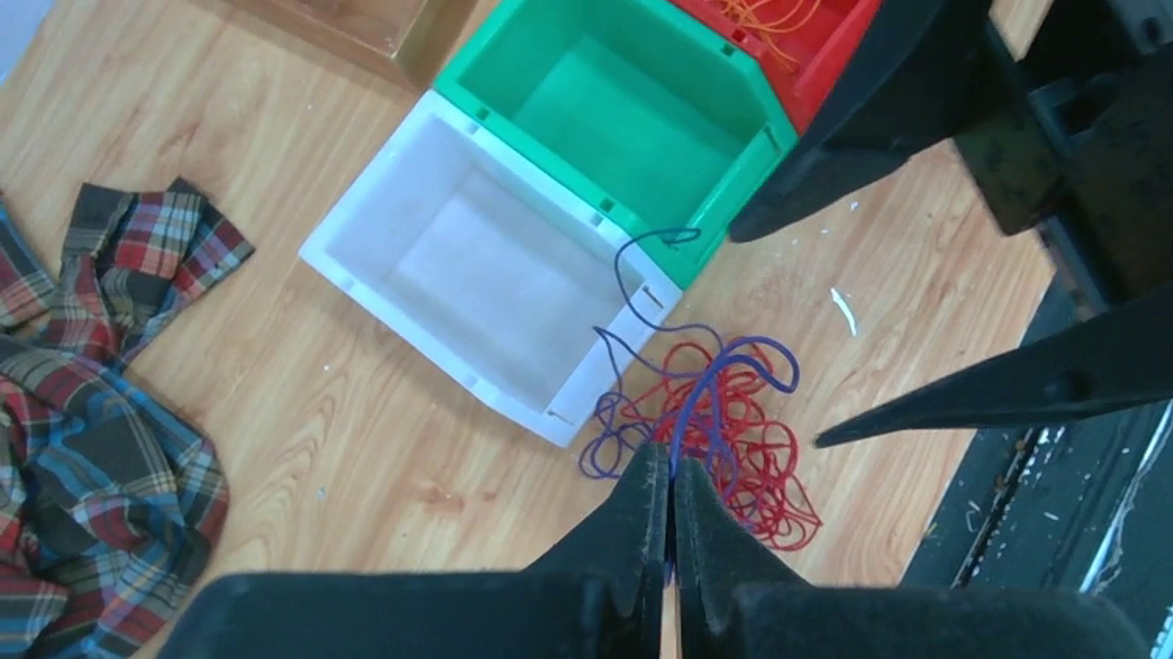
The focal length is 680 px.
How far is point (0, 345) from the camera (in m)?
0.41
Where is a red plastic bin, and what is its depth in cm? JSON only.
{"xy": [802, 49], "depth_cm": 44.8}
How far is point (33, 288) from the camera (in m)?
0.44
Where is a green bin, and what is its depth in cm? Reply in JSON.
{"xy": [614, 91], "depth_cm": 45.7}
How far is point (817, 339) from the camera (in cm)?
44.1
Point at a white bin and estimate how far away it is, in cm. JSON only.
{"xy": [466, 249], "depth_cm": 45.1}
